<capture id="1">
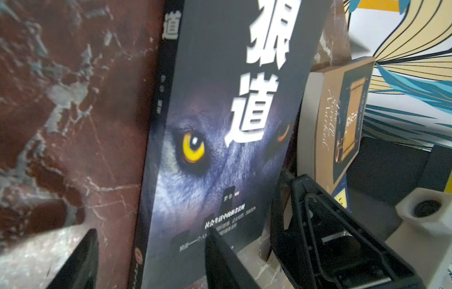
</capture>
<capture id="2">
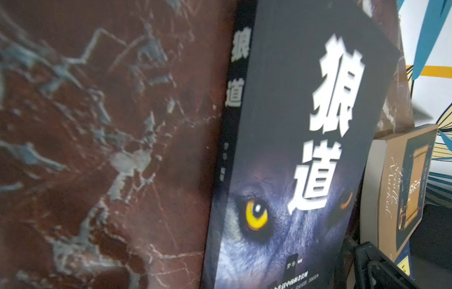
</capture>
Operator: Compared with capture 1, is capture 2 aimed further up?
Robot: Yes
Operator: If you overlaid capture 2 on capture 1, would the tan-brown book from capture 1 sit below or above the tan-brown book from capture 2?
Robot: Above
